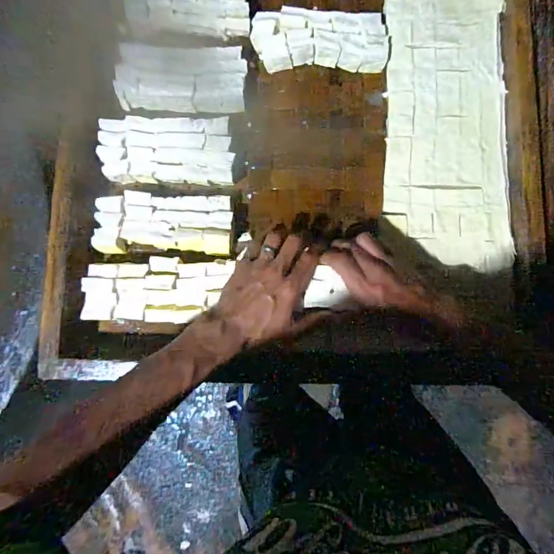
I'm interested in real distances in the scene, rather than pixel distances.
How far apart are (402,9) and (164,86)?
355 mm

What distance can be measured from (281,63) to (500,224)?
369mm

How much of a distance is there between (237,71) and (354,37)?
6.65 inches

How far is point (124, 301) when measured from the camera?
511 millimetres

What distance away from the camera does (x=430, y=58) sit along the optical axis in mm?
507

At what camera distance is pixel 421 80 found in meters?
0.506

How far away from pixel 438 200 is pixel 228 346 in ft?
1.066

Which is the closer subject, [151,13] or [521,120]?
[521,120]

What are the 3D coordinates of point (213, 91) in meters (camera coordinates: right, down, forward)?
(-0.086, -0.253, 0.517)

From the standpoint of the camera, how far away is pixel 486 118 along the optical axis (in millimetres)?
499

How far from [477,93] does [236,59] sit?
1.113 feet

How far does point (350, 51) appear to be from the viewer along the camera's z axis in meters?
0.500

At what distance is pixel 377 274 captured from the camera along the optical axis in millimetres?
432

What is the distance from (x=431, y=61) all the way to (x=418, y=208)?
21.5cm

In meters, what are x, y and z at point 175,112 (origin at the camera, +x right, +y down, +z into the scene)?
(-0.143, -0.234, 0.546)

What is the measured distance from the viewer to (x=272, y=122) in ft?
1.775

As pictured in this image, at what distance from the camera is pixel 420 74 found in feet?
1.663

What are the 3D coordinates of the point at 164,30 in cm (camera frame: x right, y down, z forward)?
(-15.6, -34.2, 52.2)

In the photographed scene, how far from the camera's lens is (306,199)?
1.736 feet
